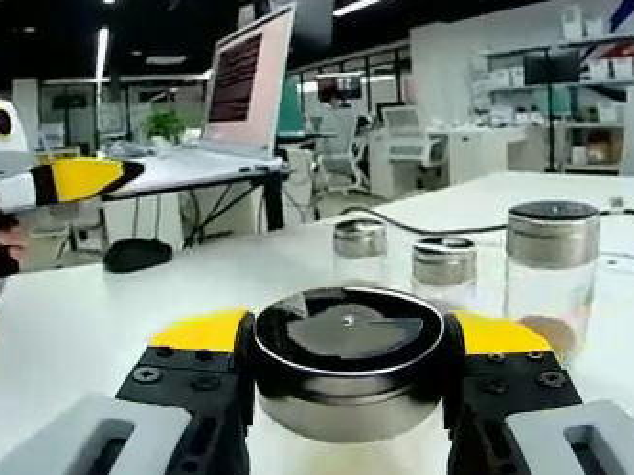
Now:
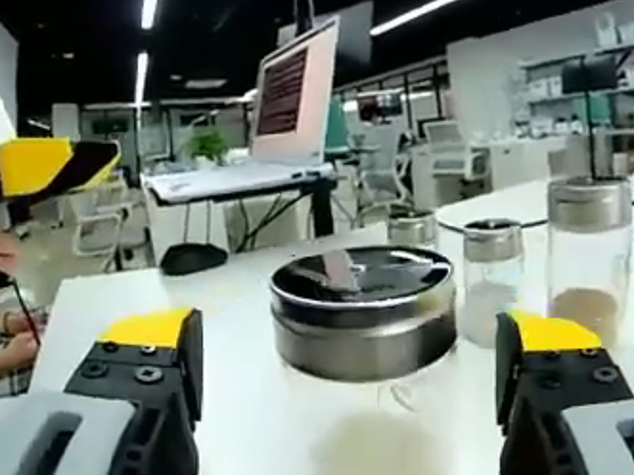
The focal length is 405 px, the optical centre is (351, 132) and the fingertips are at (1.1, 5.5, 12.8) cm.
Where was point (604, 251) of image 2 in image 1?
[564, 284]
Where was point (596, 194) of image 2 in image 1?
[560, 229]
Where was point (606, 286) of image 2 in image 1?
[564, 316]
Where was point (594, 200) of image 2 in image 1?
[557, 236]
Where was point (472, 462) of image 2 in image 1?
out of view
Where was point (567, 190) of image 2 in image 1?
[529, 222]
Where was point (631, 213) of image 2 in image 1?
[597, 249]
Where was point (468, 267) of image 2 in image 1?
[414, 288]
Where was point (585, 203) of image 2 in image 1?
[547, 239]
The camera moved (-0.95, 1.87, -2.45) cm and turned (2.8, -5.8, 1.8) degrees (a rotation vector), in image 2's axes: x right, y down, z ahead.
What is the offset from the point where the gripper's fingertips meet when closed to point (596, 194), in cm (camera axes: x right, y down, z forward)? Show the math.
Same point in image 1: (560, 229)
Lens distortion: noticeable, but triangulation still works here
Without the rotation = (560, 229) rotated by (-2.8, 5.8, -1.8) degrees = (622, 249)
Shift in y = 249 - 194 = 55 px
Pixels from centre = 249 - 132 = 117 px
Depth = (focal length * move down - pixels from centre * move ahead) / shift = (405 * 1.87 - 117 * (-2.45)) / 55 = (757.35 - (-286.65)) / 55 = 1044 / 55 = 19.0 cm
Right of the camera ≈ 13.4 cm
Down from the camera ≈ 3.4 cm
From the fingertips = (right, down, depth) - fingertips = (13.4, 3.4, 19.0) - (1.1, 5.5, 12.8) = (12.3, -2.1, 6.2) cm
If I closed now, would that point be between the fingertips? no
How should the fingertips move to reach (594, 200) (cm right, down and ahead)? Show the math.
Same point in image 1: (557, 236)
Lens distortion: noticeable, but triangulation still works here
Without the rotation = (557, 236) rotated by (-2.8, 5.8, -1.8) degrees = (619, 257)
Shift in y = 257 - 200 = 57 px
Pixels from centre = 257 - 132 = 125 px
Depth = (focal length * move down - pixels from centre * move ahead) / shift = (405 * 1.87 - 125 * (-2.45)) / 57 = (757.35 - (-306.25)) / 57 = 1063.6 / 57 = 18.7 cm
Right of the camera ≈ 13.1 cm
Down from the camera ≈ 3.6 cm
From the fingertips = (right, down, depth) - fingertips = (13.1, 3.6, 18.7) - (1.1, 5.5, 12.8) = (12.0, -1.9, 5.9) cm
If I closed now, would that point be between the fingertips? no
